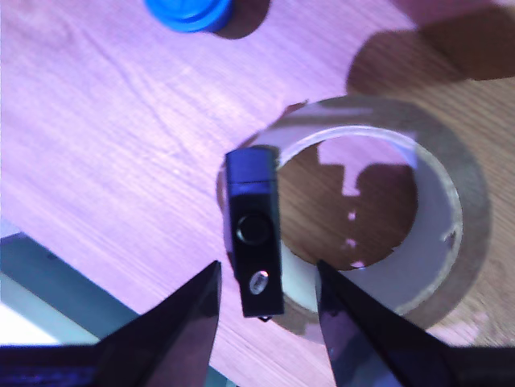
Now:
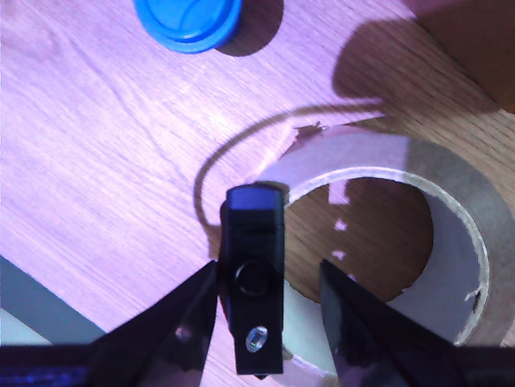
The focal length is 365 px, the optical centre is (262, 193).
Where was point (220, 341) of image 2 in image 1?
[223, 304]
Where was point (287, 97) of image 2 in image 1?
[277, 75]
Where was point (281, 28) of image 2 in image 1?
[269, 13]
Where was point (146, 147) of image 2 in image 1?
[152, 125]
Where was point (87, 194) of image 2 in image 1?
[99, 170]
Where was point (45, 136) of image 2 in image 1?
[61, 118]
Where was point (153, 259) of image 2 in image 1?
[160, 228]
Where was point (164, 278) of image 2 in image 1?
[171, 246]
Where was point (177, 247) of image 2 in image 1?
[182, 216]
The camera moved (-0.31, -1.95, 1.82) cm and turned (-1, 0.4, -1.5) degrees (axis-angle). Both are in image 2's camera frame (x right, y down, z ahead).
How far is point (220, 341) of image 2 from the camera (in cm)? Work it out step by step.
Same point in image 1: (223, 304)
Lens distortion: small
With the camera's turn undone = (223, 304) rotated by (1, -0.4, 1.5) degrees = (218, 296)
Disparity in y = 296 − 341 = -45 px
Pixels from centre = 296 − 193 = 103 px
Depth = (focal length × move down − pixels from centre × move ahead) ÷ disparity = (365 × (-1.95) − 103 × 1.82) ÷ (-45) = (-711.75 − 187.46) ÷ (-45) = -899.21 ÷ (-45) = 20.0 cm
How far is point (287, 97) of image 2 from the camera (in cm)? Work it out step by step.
Same point in image 1: (277, 75)
Lens distortion: small
With the camera's turn undone = (277, 75) rotated by (1, -0.4, 1.5) degrees = (278, 68)
Disparity in y = 68 − 97 = -29 px
Pixels from centre = 68 − 193 = -125 px
Depth = (focal length × move down − pixels from centre × move ahead) ÷ disparity = (365 × (-1.95) − (-125) × 1.82) ÷ (-29) = (-711.75 − (-227.5)) ÷ (-29) = -484.25 ÷ (-29) = 16.7 cm
